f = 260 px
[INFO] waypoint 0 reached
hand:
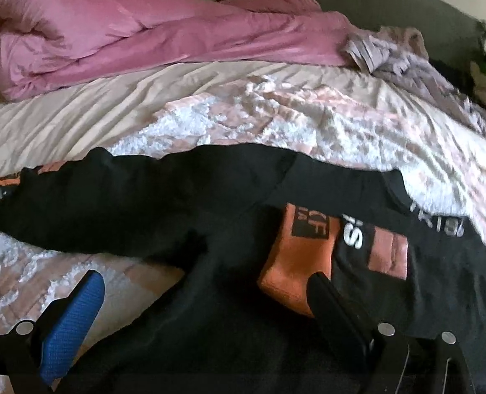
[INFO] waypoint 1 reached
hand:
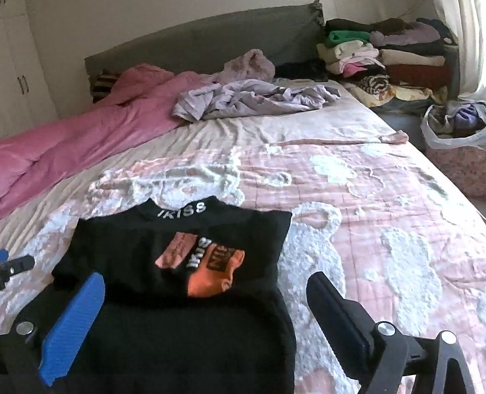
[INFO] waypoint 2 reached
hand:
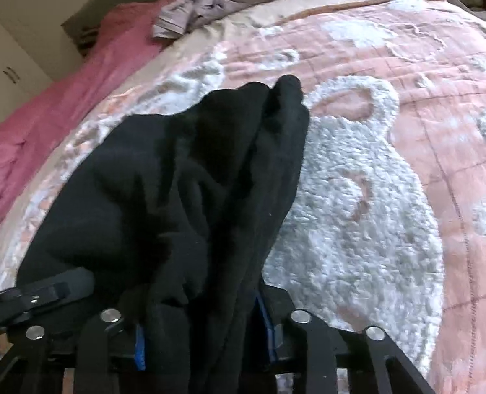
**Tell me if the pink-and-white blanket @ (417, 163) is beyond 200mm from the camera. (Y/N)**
N

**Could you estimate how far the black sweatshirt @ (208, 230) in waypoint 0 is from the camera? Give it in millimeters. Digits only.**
184

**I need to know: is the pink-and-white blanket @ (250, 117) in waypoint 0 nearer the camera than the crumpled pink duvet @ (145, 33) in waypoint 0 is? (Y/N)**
Y

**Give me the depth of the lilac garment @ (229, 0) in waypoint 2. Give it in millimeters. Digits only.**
669

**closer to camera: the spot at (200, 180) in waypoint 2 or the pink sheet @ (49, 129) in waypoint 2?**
spot at (200, 180) in waypoint 2

